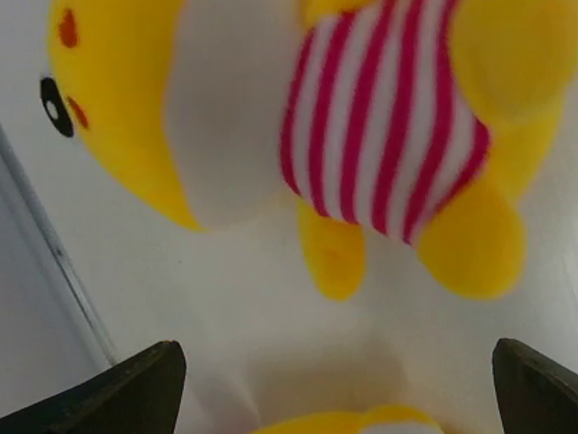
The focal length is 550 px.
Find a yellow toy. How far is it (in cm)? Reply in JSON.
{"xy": [407, 122], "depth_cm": 16.0}
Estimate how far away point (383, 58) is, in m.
0.158
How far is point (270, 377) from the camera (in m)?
0.300
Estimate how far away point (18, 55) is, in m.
0.275
